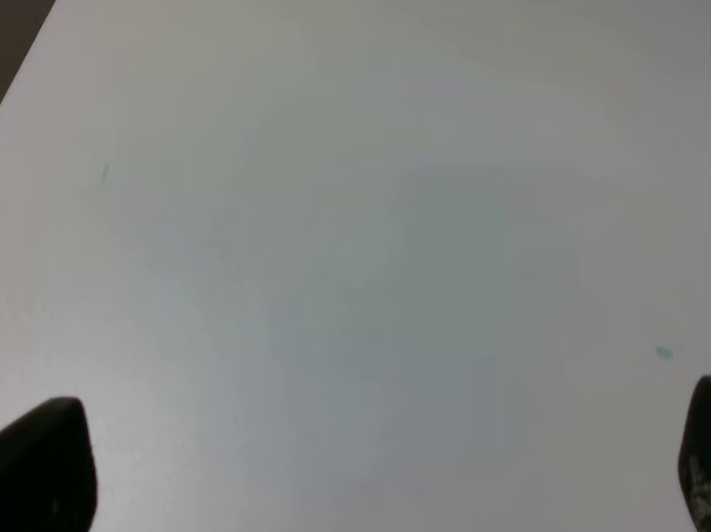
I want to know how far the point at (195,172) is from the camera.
around 43.0cm
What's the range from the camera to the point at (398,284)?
around 40.5cm
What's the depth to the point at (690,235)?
around 44.6cm
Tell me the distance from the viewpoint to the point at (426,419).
around 36.5cm
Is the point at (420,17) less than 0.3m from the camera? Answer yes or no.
no
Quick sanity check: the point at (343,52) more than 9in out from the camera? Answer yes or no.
yes
